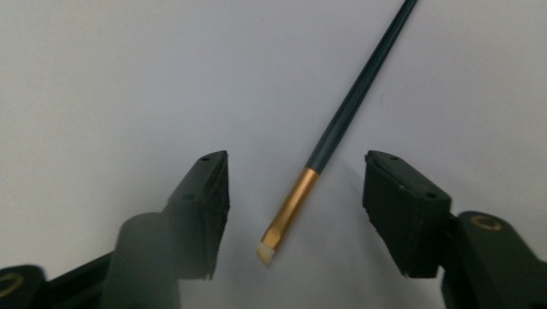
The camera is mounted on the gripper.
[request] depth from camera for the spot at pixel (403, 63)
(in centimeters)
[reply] 13.0 cm or so.
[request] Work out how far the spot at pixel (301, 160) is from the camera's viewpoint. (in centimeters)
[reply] 12.3 cm or so.
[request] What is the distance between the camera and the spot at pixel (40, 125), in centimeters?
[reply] Approximately 13.7 cm.
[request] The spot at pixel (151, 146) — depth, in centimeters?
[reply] Around 13.0 cm.
